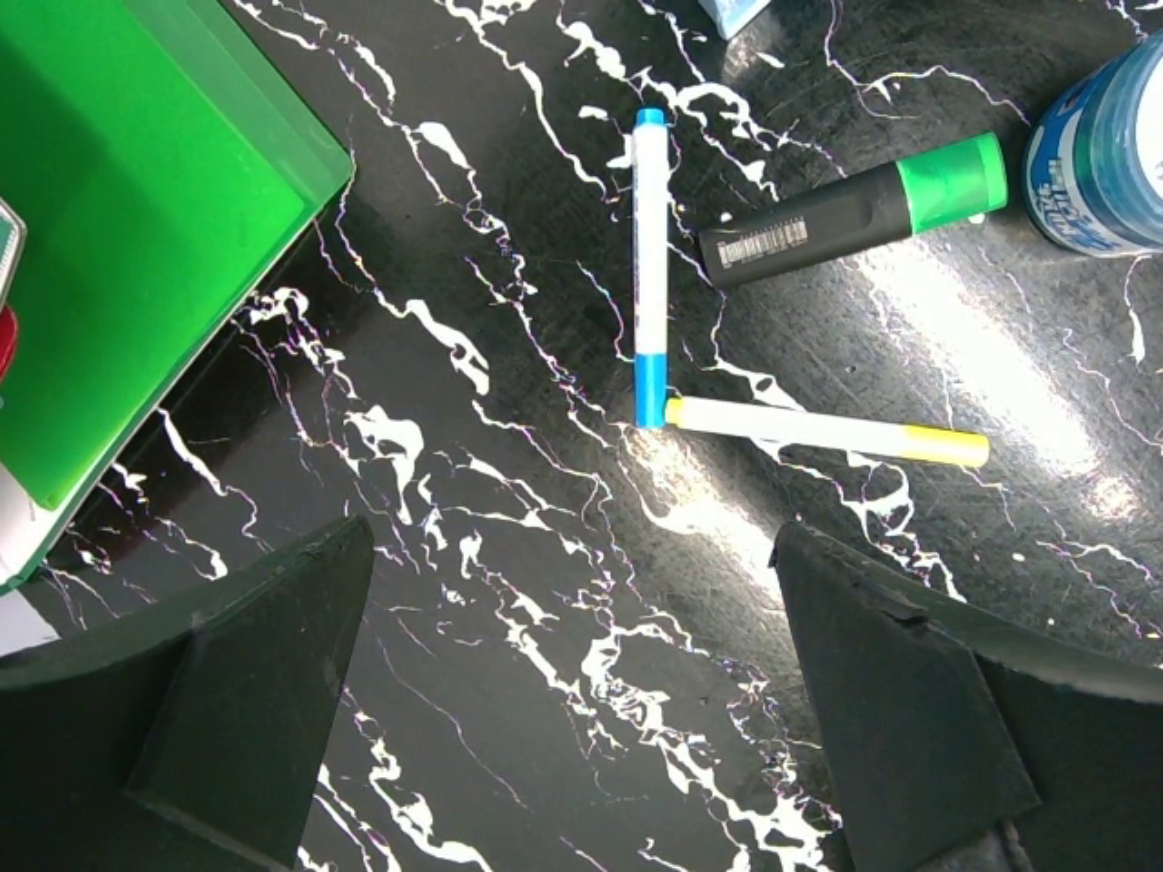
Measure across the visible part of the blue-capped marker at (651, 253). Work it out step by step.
Actual size ≈ 12.2 cm
Edge pixels: (651, 108), (651, 426)
Apparent size = 426 − 108 = 318 px
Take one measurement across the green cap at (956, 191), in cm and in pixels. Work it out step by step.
Actual size ≈ 2.5 cm
Edge pixels: (943, 147), (964, 217)
Apparent size = √((964 − 943)² + (217 − 147)²) = 73 px
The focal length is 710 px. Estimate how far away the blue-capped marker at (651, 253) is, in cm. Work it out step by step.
Distance = focal length × actual size / apparent size = 710 × 12.2 / 318 = 27.2 cm
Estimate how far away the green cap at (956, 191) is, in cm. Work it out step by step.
Distance = focal length × actual size / apparent size = 710 × 2.5 / 73 = 24.3 cm
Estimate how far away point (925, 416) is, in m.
0.276
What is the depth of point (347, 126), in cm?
30.1
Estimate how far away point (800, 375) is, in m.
0.282
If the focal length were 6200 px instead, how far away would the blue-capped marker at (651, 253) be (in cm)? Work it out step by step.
Distance = focal length × actual size / apparent size = 6200 × 12.2 / 318 = 237.9 cm
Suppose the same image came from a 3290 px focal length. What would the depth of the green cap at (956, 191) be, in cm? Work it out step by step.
Distance = focal length × actual size / apparent size = 3290 × 2.5 / 73 = 112.7 cm
